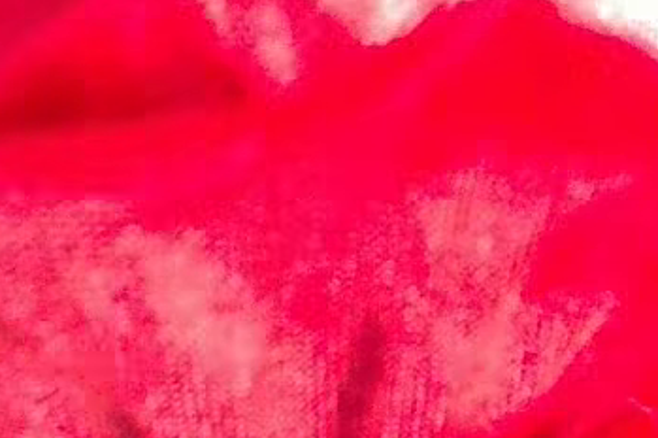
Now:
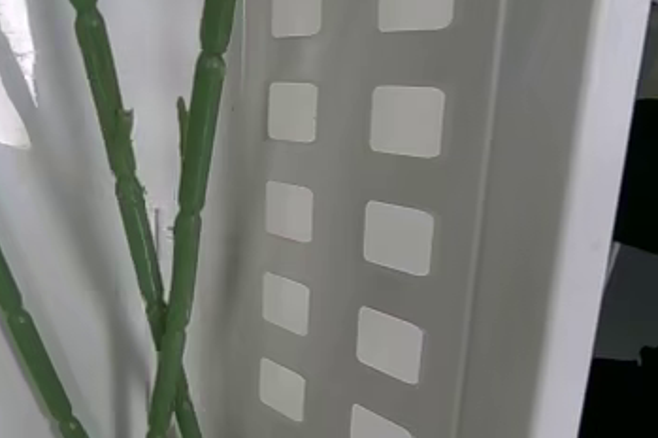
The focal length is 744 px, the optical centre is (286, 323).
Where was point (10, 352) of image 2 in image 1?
out of view
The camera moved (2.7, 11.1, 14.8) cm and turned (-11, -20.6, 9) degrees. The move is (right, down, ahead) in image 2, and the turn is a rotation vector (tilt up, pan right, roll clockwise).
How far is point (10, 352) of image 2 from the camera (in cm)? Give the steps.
Match in image 1: out of view, so can't triangulate
Estimated depth ~ 18.4 cm
